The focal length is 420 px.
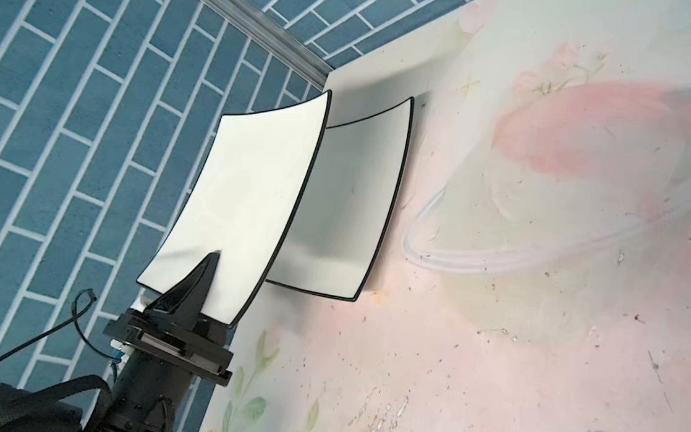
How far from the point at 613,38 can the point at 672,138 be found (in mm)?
104

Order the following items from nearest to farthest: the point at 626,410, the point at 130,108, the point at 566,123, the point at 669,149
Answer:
the point at 626,410, the point at 669,149, the point at 566,123, the point at 130,108

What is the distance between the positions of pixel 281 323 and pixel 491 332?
0.990 ft

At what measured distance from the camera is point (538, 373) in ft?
0.87

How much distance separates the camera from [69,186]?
56.3cm

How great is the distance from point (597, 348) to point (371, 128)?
1.207 ft

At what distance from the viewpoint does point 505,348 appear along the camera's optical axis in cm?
29.0

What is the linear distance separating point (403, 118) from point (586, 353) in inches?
12.45

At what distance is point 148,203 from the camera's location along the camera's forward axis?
24.26 inches

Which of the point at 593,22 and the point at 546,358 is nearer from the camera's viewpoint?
the point at 546,358

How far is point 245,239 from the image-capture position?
39.3 cm

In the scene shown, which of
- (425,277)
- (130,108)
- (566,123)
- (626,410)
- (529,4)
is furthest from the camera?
(130,108)

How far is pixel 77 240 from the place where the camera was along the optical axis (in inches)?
22.31

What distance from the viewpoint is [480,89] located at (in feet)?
1.35

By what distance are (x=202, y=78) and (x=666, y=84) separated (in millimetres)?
599

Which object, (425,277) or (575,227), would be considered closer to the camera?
(575,227)

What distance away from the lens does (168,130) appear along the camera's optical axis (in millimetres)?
634

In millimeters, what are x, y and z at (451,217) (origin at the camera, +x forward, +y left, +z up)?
(378, -99, -2)

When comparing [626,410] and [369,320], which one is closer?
[626,410]

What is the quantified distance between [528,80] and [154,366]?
391 mm

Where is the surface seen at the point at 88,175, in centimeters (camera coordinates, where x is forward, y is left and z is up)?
(57.5, 33.7, 4.9)

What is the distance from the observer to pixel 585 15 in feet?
1.14

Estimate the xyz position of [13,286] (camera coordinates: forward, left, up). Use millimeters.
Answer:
(529, 396, -80)
